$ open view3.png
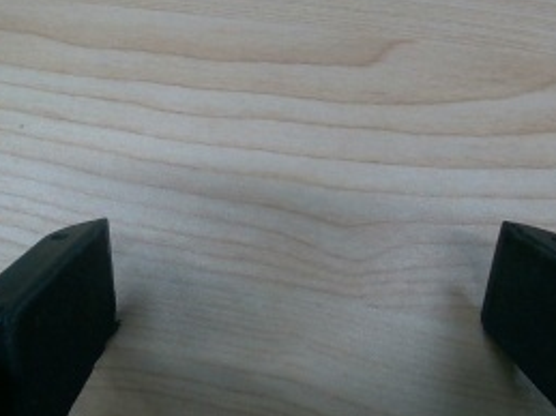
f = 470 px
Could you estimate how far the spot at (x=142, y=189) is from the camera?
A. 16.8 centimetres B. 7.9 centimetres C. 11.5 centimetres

C. 11.5 centimetres

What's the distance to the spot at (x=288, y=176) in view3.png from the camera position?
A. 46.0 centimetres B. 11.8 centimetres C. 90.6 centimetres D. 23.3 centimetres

B. 11.8 centimetres

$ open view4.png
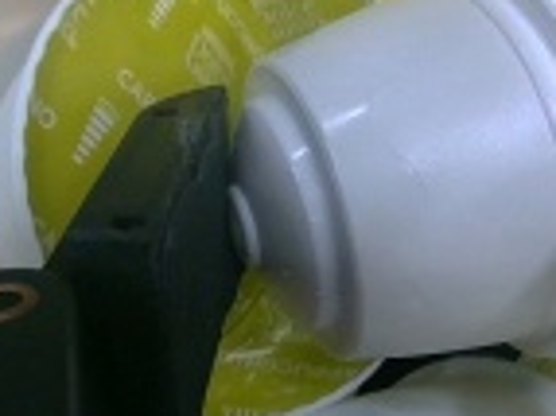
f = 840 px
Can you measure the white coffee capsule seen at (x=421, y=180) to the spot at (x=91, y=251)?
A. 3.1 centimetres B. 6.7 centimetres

A. 3.1 centimetres

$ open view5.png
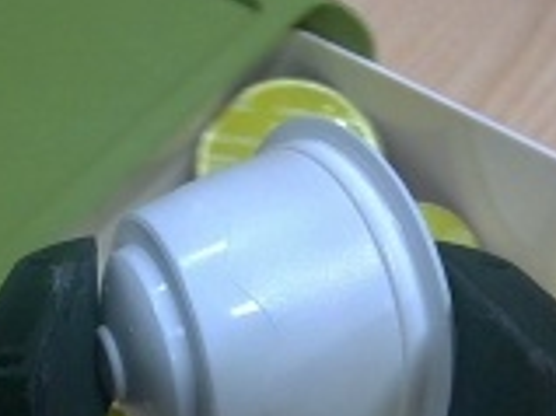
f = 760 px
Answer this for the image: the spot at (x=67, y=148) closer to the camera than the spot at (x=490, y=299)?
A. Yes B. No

B. No

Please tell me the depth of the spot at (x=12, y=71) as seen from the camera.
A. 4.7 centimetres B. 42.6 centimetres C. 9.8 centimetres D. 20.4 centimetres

D. 20.4 centimetres

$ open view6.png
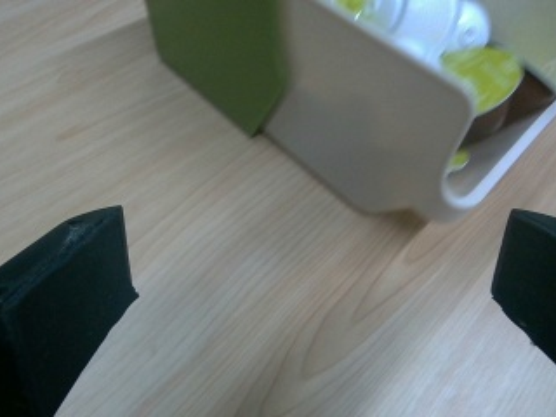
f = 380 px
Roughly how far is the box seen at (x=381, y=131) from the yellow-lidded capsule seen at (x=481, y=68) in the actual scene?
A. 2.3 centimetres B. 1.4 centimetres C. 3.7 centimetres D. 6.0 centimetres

D. 6.0 centimetres

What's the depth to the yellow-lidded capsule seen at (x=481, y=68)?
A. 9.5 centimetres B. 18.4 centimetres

B. 18.4 centimetres

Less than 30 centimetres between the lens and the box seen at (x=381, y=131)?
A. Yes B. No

A. Yes

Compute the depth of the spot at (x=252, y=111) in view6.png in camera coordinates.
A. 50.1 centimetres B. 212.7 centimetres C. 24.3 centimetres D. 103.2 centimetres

C. 24.3 centimetres

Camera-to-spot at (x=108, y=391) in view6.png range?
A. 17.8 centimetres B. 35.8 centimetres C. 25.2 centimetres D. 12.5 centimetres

A. 17.8 centimetres

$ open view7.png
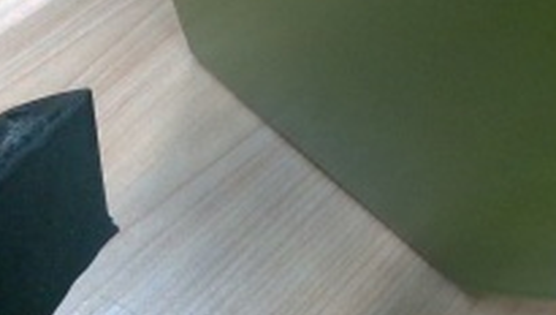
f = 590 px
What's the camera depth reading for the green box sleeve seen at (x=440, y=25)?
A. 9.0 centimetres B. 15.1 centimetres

A. 9.0 centimetres

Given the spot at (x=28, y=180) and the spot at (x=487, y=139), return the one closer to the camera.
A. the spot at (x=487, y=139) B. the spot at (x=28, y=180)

B. the spot at (x=28, y=180)

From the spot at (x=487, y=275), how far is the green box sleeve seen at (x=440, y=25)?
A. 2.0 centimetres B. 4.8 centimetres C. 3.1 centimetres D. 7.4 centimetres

D. 7.4 centimetres

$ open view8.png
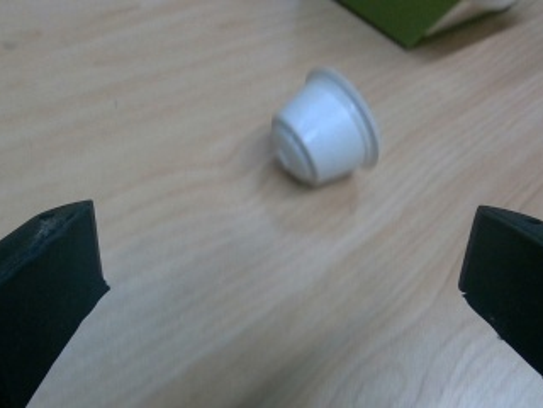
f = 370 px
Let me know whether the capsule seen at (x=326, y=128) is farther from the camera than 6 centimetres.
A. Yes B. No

A. Yes

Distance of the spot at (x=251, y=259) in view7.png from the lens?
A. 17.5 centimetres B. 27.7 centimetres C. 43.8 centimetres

A. 17.5 centimetres

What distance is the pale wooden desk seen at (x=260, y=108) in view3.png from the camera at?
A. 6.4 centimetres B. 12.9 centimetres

B. 12.9 centimetres

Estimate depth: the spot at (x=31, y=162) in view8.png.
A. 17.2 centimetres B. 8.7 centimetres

A. 17.2 centimetres

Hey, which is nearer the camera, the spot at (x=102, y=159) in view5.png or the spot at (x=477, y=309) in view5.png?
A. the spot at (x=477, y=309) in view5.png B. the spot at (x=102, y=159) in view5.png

A. the spot at (x=477, y=309) in view5.png

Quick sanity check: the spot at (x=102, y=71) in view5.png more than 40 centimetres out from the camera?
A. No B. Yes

A. No

